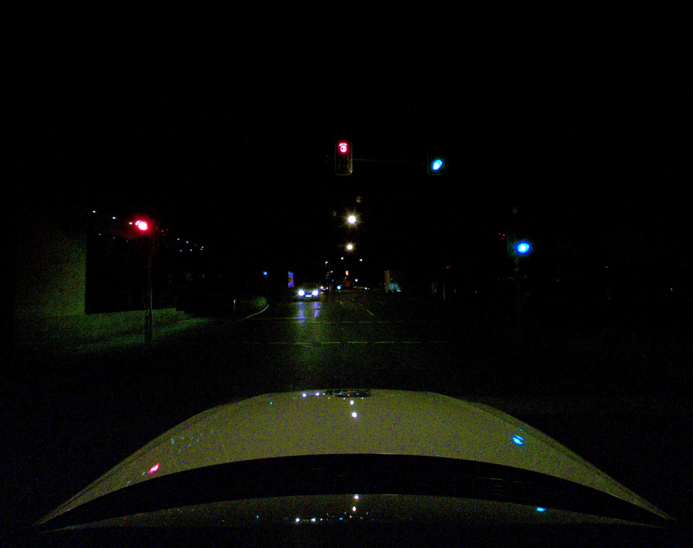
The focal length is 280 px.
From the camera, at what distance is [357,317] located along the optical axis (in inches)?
508

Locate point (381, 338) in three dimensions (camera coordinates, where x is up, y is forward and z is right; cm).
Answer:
(-176, 779, 97)

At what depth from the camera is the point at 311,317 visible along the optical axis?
1280 centimetres

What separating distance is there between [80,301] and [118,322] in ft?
4.51

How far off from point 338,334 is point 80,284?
6.83 metres

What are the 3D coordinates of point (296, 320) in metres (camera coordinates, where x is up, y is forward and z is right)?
(-1.93, 11.78, -2.05)

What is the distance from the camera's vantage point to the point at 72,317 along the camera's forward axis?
692cm

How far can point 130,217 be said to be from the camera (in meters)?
7.32

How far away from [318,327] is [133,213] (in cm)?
623

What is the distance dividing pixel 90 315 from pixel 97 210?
2.82m

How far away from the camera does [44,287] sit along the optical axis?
6301 mm

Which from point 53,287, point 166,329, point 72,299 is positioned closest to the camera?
point 53,287

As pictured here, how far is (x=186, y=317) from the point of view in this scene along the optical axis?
11667mm

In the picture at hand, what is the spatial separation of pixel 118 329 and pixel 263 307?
8558mm

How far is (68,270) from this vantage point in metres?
6.86

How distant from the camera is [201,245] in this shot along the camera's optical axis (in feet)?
36.6

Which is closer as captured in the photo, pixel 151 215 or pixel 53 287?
pixel 53 287

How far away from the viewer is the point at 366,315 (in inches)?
525

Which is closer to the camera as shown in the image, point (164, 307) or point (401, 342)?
point (401, 342)

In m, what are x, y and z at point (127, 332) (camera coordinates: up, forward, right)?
(-1.74, 8.49, -6.59)

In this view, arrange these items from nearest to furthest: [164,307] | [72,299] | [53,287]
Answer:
1. [53,287]
2. [72,299]
3. [164,307]

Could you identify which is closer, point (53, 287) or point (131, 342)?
point (53, 287)

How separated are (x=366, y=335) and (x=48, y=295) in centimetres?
767
